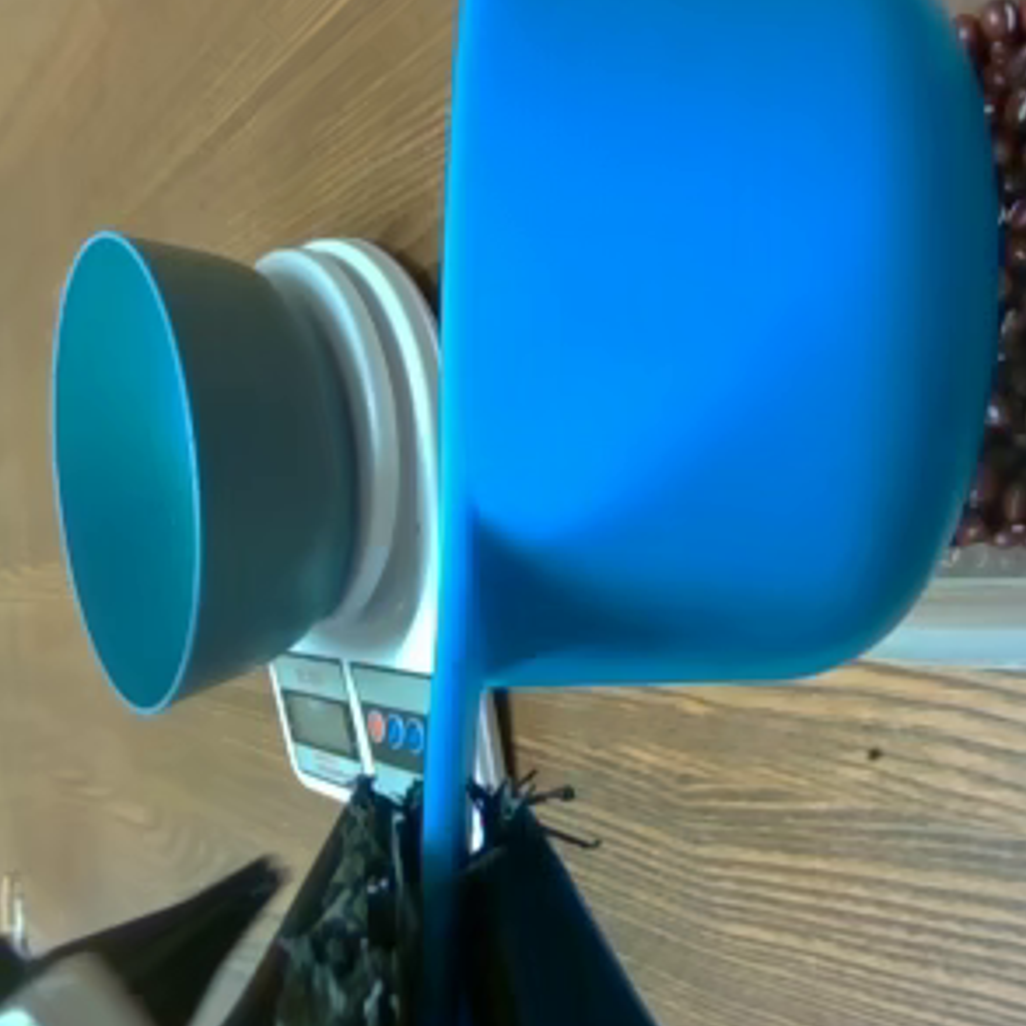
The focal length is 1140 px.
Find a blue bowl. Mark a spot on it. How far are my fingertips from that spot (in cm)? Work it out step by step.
Where the fingertips would meet: at (467, 860), depth ≈ 9.5 cm
Blue bowl: at (204, 442), depth ≈ 32.7 cm
Ahead = object depth - fingertip depth = 32.7 - 9.5 = 23.2 cm
Right of the fingertips ≈ -7.6 cm
Down from the fingertips ≈ -3.5 cm
Distance = √(ahead² + right² + down²) = √(23.2² + (-7.6)² + (-3.5)²) = 24.7 cm
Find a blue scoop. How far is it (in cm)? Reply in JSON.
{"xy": [726, 236], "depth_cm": 8.9}
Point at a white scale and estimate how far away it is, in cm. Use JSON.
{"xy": [351, 681], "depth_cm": 43.9}
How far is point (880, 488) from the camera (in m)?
0.091
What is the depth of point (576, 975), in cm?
6.3
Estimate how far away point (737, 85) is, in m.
0.091
